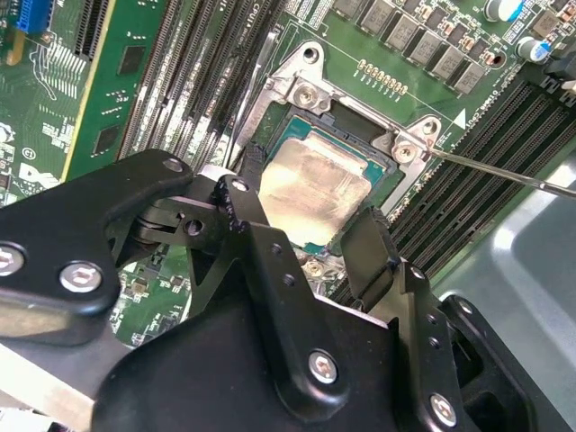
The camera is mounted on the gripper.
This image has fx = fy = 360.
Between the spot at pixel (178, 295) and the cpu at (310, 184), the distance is 0.097 m.
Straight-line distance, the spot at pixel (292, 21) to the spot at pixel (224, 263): 0.085 m.
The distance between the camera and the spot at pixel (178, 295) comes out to 0.191 m.
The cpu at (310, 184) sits 0.147 m from the camera.
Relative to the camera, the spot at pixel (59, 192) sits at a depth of 0.073 m.
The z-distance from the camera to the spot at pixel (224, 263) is 0.094 m.
